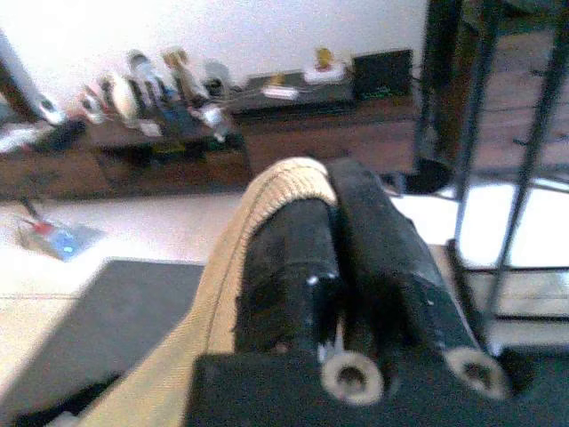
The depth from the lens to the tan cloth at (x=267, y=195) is seventy-one millimetres.
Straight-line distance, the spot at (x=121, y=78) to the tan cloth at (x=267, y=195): one thousand three hundred thirty-seven millimetres.
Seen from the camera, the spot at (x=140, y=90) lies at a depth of one thousand two hundred thirteen millimetres.
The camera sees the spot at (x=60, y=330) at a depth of six hundred four millimetres.
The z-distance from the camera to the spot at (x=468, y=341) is sixty-four millimetres.
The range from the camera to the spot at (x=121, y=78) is one thousand two hundred six millimetres.
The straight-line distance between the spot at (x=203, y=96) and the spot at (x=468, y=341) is one thousand two hundred ninety-one millimetres.
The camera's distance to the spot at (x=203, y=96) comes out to one thousand two hundred forty-four millimetres.
